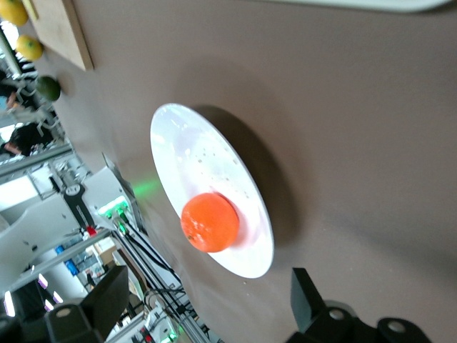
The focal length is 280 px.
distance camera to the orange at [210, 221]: 30.8 centimeters
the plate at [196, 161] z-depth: 34.6 centimeters
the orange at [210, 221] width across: 6.6 centimeters
